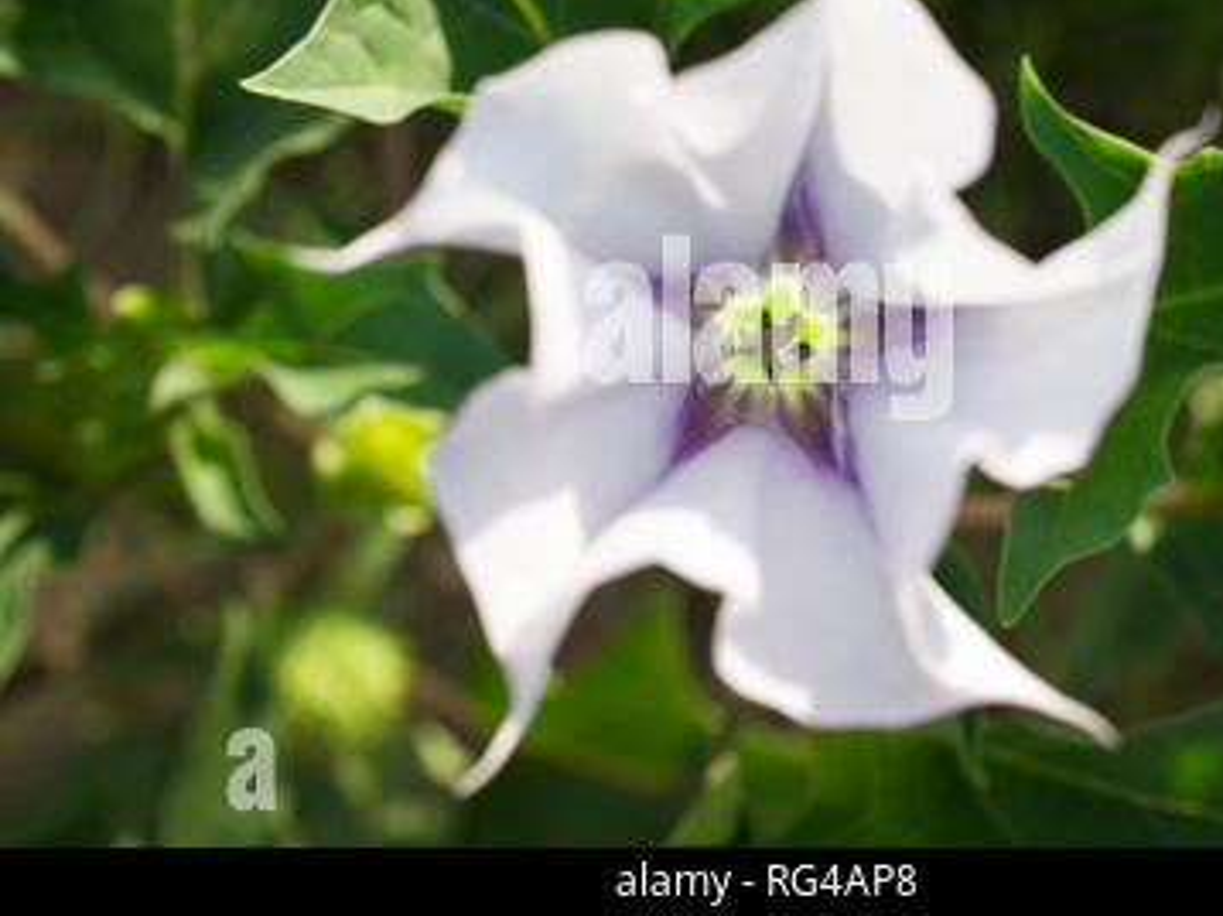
the large lobed leaf at (1108, 791) z-depth: 27cm
the flower petal at (620, 152) distance from lens: 21cm
the flower petal at (620, 152) ↔ the large lobed leaf at (1108, 791) distance: 10cm
